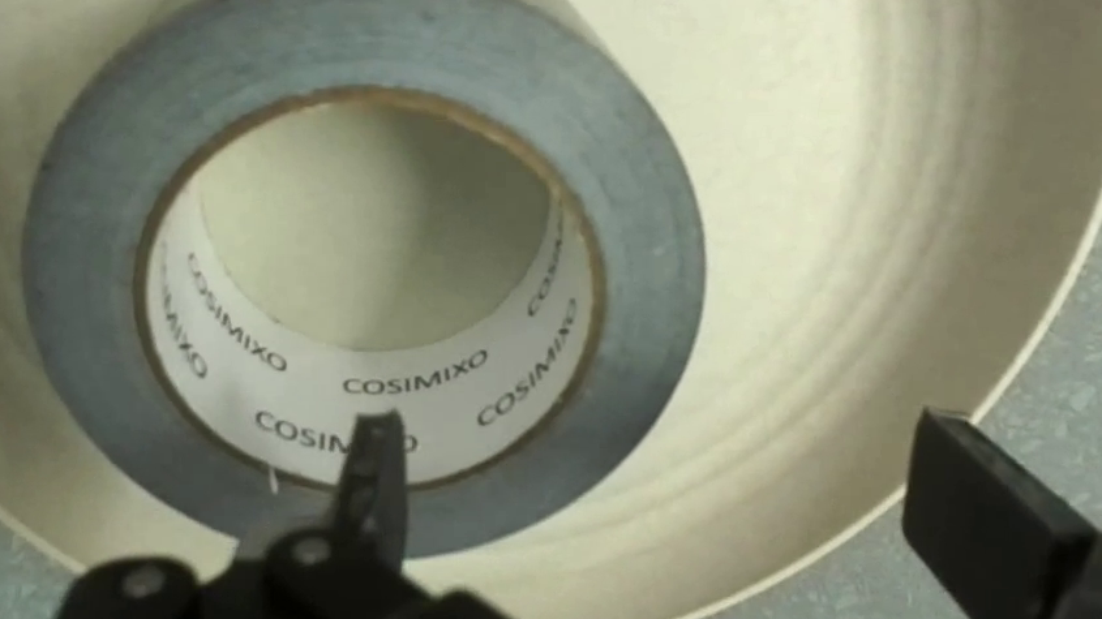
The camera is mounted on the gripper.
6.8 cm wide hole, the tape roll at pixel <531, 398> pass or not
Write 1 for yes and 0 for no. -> 0
